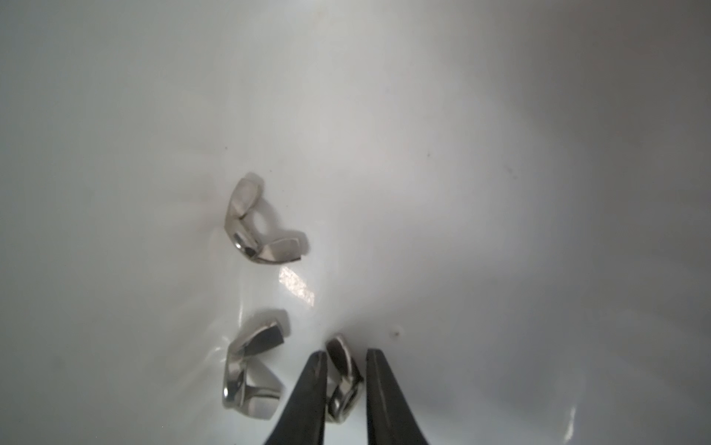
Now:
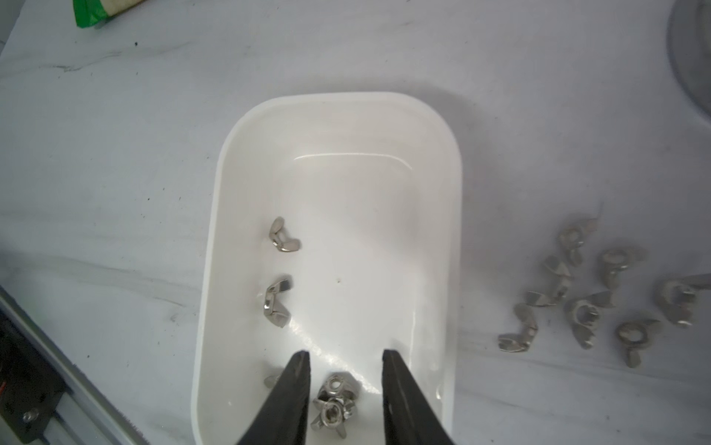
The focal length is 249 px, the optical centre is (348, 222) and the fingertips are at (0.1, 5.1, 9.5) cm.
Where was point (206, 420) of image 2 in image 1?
out of view
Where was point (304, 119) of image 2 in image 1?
out of view
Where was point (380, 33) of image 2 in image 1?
out of view
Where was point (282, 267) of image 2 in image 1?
[265, 294]
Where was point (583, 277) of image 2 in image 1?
out of view
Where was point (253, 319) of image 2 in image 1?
[202, 403]
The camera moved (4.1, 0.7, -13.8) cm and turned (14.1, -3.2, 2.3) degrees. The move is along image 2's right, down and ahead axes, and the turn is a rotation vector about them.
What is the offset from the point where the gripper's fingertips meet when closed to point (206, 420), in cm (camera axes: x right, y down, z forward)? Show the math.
Same point in image 1: out of view, so can't triangulate
Estimated depth ~ 18.0 cm
Right of the camera ~ -10.3 cm
Down from the camera ~ 13.3 cm
Offset = (right, down, depth) - fingertips = (-10.3, 13.3, 18.0) - (0.1, 5.1, 9.5) = (-10.4, 8.2, 8.5) cm
Is that point where the fingertips would close? no
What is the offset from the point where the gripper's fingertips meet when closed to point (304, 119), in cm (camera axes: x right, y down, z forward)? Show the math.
Same point in image 1: out of view, so can't triangulate
Estimated depth ~ 19.6 cm
Right of the camera ~ -3.5 cm
Down from the camera ~ -7.6 cm
Offset = (right, down, depth) - fingertips = (-3.5, -7.6, 19.6) - (0.1, 5.1, 9.5) = (-3.6, -12.7, 10.1) cm
Is that point where the fingertips would close? no
